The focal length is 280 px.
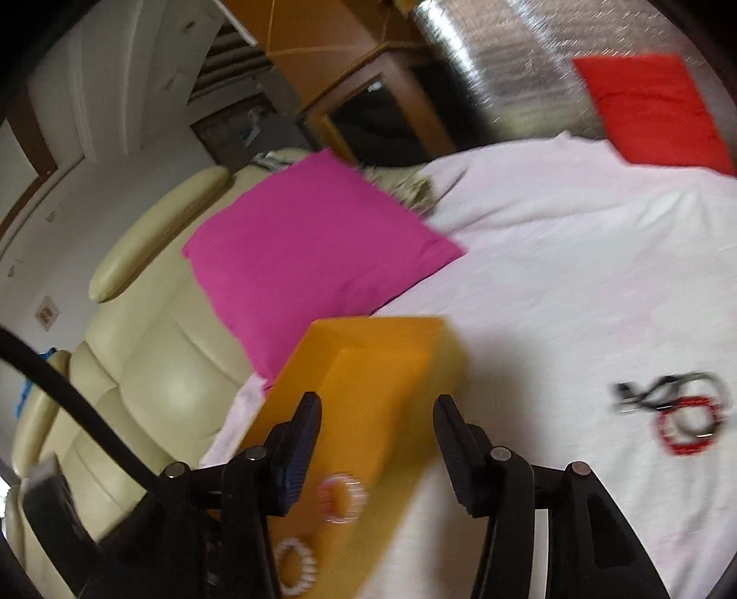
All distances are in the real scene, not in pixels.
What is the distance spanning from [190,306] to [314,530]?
1.522 ft

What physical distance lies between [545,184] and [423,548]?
51.1cm

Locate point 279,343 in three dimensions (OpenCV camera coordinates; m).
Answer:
(-0.131, 0.027, 0.381)

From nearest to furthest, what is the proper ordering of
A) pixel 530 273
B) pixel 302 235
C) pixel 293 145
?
pixel 530 273 → pixel 302 235 → pixel 293 145

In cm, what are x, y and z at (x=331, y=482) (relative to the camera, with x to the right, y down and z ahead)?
(-4.0, 15.2, 24.0)

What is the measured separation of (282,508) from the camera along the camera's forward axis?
0.213ft

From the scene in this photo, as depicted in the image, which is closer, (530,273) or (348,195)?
(530,273)

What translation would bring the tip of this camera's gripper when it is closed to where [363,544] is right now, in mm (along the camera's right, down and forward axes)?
(-8, 119, 26)

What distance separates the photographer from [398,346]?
294 millimetres

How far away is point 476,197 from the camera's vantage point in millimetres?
449

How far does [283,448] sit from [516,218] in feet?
1.529

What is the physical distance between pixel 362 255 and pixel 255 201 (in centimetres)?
22.9

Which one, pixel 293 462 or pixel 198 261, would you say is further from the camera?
pixel 198 261

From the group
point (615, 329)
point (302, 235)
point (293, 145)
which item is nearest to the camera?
point (615, 329)

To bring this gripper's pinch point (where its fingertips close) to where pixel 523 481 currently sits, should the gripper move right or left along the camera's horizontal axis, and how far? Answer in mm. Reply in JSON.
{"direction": "right", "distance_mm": 40}

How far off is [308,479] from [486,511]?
24.2 centimetres

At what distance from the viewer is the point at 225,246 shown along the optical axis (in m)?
0.414

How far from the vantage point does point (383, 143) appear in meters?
0.775

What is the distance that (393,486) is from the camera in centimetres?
17.5

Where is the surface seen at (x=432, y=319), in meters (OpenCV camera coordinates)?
(0.047, -0.003, 0.225)

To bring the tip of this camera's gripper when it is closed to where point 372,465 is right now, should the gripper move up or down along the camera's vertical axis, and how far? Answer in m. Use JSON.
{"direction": "down", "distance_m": 0.090}

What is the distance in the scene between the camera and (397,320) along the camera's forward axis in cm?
25.2

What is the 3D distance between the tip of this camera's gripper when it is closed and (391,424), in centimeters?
13.8

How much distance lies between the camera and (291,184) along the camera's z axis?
17.49 inches

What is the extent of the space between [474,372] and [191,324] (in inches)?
19.47

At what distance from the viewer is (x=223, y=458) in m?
0.393

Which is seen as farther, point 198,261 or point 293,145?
point 293,145
